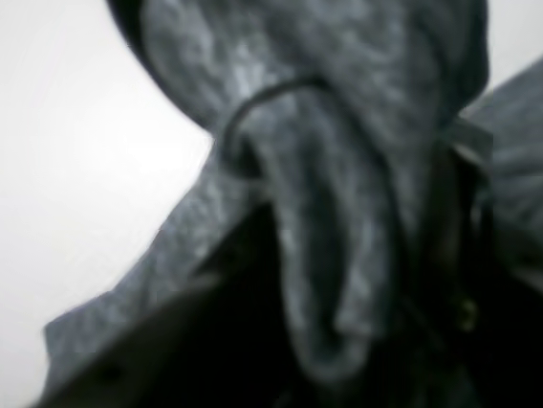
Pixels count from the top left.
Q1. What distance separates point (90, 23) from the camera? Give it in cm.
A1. 25.8 centimeters

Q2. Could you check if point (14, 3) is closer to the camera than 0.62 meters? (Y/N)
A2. Y

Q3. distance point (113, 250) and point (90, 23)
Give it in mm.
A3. 105 millimeters

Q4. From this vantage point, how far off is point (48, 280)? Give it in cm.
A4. 24.2 centimeters

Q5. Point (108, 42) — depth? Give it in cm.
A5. 25.4 centimeters

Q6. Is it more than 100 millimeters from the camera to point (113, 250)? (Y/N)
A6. Y

